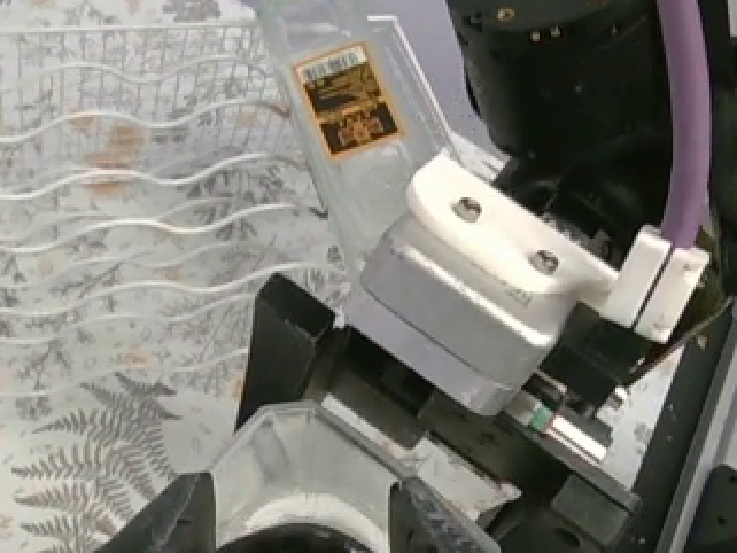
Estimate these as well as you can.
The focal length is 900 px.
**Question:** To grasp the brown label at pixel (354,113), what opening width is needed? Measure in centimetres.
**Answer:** 4.1 cm.

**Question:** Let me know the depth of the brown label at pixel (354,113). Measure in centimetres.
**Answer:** 50.4 cm.

